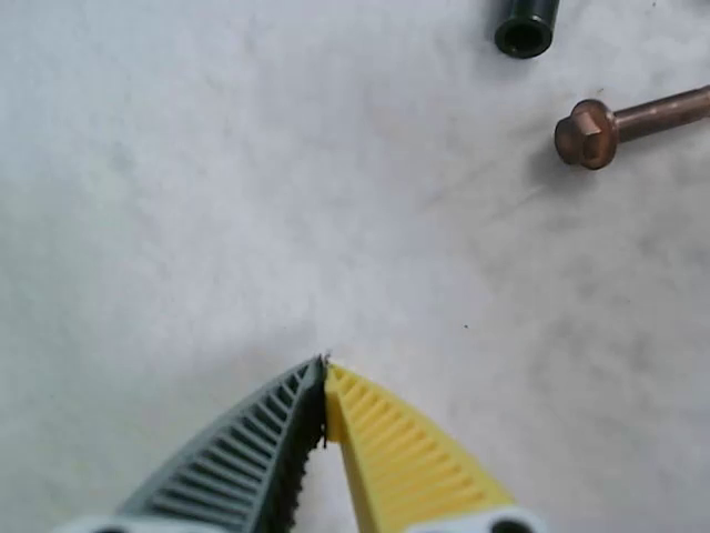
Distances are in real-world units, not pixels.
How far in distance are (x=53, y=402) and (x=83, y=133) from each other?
0.09m

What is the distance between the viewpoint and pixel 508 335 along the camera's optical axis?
14.7cm

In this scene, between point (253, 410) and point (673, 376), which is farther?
point (673, 376)

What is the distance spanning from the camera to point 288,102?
0.17 m

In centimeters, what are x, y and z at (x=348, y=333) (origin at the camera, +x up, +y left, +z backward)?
(-2.0, 0.2, -14.8)

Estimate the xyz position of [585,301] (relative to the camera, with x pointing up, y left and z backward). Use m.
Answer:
(-0.010, -0.067, -0.148)

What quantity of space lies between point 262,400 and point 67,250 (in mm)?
95

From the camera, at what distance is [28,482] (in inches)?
5.56

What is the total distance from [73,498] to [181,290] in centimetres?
6.4

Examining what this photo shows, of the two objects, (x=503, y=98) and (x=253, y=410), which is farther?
(x=503, y=98)

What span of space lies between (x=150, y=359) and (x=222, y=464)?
7.2 cm

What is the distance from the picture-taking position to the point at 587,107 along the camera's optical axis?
152 millimetres

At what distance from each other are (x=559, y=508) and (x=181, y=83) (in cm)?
17.5

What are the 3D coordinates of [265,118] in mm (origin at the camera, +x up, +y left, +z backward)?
(50, 30, -167)

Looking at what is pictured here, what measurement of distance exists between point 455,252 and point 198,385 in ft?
0.28

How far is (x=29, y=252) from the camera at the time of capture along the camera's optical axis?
15.9 centimetres

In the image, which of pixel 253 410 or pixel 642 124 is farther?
pixel 642 124

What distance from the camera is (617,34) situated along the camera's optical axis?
169 millimetres

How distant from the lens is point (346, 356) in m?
0.15

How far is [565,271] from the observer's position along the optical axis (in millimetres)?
151

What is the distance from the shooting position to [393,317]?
14.9 cm
